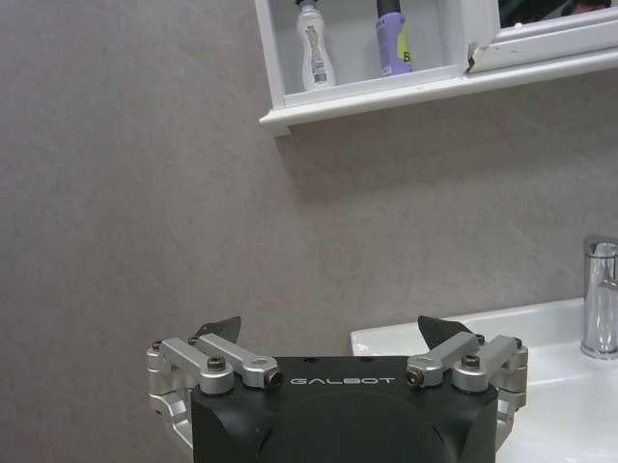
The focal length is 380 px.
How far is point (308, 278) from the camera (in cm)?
67.4
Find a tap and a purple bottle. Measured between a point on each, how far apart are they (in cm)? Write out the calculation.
Tap: pixel (600, 341), depth ≈ 59.0 cm
Purple bottle: pixel (396, 57), depth ≈ 54.8 cm
Offset in the image plane ≈ 53.6 cm
Depth offset = 59.0 − 54.8 = 4.2 cm
Total distance = √(offset in the image plane² + depth offset²) = √(53.6² + 4.2²) = 53.8 cm
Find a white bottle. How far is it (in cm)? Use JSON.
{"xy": [319, 72], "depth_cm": 55.8}
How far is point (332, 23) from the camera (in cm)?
61.9
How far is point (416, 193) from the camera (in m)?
0.646
